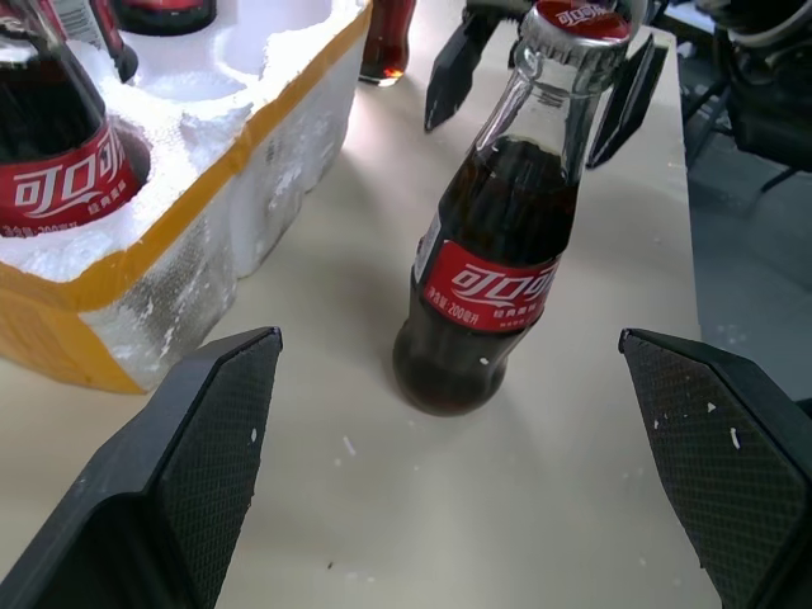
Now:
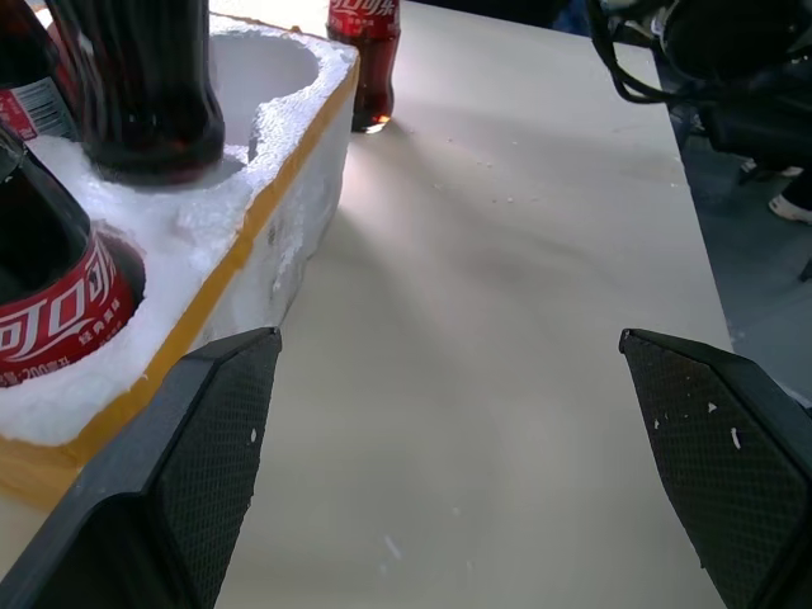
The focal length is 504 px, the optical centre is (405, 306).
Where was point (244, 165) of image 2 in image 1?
[251, 85]
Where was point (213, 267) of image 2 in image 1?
[211, 164]
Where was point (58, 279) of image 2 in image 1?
[74, 149]
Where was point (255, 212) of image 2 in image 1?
[255, 125]
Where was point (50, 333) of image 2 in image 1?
[63, 197]
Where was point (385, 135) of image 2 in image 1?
[396, 89]
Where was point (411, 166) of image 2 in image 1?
[417, 121]
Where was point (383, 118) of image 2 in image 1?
[396, 73]
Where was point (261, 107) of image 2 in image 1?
[273, 36]
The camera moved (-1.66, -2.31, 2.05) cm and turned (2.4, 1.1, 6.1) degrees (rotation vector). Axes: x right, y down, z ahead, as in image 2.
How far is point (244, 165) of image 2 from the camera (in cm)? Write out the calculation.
Same point in image 1: (251, 85)
Lens distortion: small
Corrected for the turn = (251, 85) rotated by (-2.4, -1.1, -6.1) degrees = (222, 126)
Parallax in y = 126 - 165 = -39 px
Pixels from centre = 126 - 306 = -180 px
Depth = (focal length * move down - pixels from centre * move ahead) / parallax = (504 * (-2.31) - (-180) * 2.05) / (-39) = (-1164.24 - (-369)) / (-39) = -795.24 / (-39) = 20.4 cm
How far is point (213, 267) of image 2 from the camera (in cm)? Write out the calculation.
Same point in image 1: (211, 164)
Lens distortion: small
Corrected for the turn = (211, 164) rotated by (-2.4, -1.1, -6.1) degrees = (189, 207)
Parallax in y = 207 - 267 = -60 px
Pixels from centre = 207 - 306 = -99 px
Depth = (focal length * move down - pixels from centre * move ahead) / parallax = (504 * (-2.31) - (-99) * 2.05) / (-60) = (-1164.24 - (-202.95)) / (-60) = -961.29 / (-60) = 16.0 cm
